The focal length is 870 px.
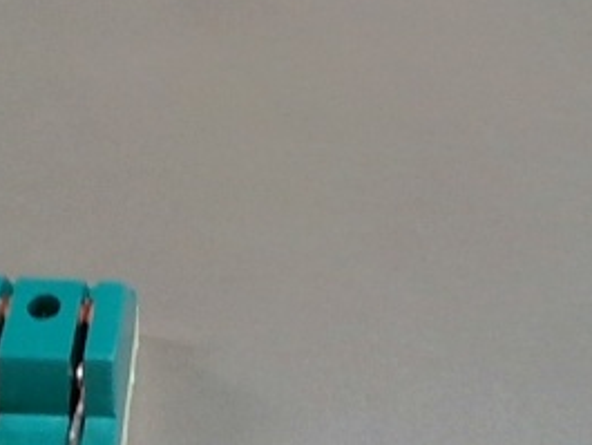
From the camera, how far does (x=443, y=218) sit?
1.119 ft

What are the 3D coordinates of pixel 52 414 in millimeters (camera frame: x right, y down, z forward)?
(-62, 48, 221)

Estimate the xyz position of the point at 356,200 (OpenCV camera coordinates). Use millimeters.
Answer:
(23, -9, 343)

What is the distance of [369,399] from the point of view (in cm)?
27.7

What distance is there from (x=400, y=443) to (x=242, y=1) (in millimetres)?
260

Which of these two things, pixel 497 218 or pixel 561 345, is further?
pixel 497 218

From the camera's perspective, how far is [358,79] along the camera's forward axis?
40.5 centimetres

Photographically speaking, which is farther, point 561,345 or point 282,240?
point 282,240

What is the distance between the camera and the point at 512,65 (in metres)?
0.429

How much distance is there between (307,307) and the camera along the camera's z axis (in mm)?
300

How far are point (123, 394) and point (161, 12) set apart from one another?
243mm

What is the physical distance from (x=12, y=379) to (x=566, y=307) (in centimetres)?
19.4

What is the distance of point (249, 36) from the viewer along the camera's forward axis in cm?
41.9

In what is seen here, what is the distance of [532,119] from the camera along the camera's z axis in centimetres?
39.7

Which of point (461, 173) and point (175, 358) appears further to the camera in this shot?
point (461, 173)

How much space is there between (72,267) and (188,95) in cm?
11.2

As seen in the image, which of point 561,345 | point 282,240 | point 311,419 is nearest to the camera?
point 311,419

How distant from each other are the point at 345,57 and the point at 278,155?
0.085 metres

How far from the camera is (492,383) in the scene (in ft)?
0.944

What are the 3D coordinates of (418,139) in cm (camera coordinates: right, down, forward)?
(5.3, -3.6, 37.7)

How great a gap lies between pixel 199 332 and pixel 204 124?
111 mm

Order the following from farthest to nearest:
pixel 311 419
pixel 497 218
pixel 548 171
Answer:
pixel 548 171 → pixel 497 218 → pixel 311 419

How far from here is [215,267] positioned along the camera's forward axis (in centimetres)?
30.9
